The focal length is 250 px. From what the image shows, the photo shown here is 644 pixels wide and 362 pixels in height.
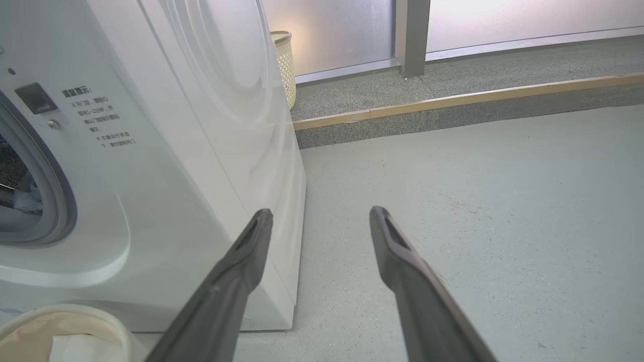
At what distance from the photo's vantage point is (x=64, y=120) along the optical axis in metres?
0.200

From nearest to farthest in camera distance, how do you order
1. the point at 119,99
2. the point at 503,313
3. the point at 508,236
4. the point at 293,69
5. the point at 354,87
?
the point at 119,99
the point at 503,313
the point at 508,236
the point at 293,69
the point at 354,87

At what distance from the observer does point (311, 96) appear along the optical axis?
1069 mm

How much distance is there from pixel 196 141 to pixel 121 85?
0.076m

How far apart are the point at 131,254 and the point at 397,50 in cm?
115.5

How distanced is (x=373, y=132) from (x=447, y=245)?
0.518 metres

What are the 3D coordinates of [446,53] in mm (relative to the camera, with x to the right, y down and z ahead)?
(555, -558, 1066)

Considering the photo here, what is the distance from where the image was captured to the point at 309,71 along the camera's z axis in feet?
3.758

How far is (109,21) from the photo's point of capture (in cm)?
14.8

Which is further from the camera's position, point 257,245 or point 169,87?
point 169,87

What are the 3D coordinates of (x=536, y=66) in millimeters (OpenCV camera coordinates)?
(874, -462, 955)

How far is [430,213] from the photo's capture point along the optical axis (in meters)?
0.659

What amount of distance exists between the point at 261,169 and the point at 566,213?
0.732m

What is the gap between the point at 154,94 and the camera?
18.3 centimetres

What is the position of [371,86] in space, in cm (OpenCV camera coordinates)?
(22.2, -40.2, 105.0)

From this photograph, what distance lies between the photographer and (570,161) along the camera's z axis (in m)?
0.712

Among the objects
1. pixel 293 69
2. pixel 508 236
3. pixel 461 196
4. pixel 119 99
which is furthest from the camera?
pixel 293 69

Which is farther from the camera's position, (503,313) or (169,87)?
(503,313)

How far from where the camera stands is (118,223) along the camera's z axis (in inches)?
11.19

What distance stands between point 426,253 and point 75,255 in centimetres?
64.2

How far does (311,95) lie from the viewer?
1078mm

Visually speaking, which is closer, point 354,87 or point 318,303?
point 318,303

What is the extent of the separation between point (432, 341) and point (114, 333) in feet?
1.564
